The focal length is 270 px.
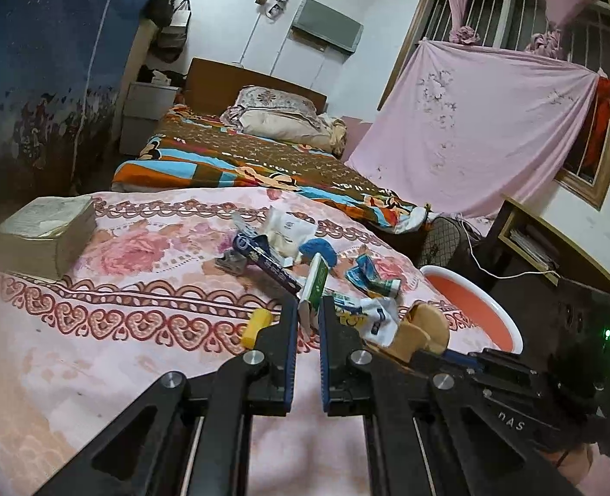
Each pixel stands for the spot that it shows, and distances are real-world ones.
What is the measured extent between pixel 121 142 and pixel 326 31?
2.162 metres

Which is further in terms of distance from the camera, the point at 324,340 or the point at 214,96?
the point at 214,96

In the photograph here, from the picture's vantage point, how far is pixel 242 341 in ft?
0.543

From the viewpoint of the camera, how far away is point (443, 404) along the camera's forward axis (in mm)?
57

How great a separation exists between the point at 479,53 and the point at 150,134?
238.8 centimetres

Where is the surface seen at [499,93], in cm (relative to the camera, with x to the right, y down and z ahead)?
(106.8, -83.4, 97.2)

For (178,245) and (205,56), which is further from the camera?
(205,56)

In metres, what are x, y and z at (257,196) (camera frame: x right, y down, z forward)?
(-0.066, -0.072, 0.363)

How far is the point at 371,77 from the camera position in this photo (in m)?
1.943

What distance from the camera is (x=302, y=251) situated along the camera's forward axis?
0.909 feet

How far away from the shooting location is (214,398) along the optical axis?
6.2 cm

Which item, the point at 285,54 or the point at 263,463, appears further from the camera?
the point at 285,54

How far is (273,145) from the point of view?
1.673 metres

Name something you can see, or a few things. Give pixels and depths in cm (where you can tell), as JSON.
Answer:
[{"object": "thick book", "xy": [48, 233]}, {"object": "patterned cover", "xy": [247, 159], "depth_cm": 108.6}, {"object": "small green-and-white box", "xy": [317, 279], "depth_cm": 14.0}, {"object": "pink sheet", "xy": [476, 138], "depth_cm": 113.9}, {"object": "pink floral blanket", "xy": [138, 293], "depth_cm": 16.6}, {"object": "dark shelf", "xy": [541, 246]}]

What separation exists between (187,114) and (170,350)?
6.773 ft

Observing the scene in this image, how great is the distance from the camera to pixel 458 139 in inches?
48.91

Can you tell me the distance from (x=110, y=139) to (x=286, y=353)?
1974 millimetres

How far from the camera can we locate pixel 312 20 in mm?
1888
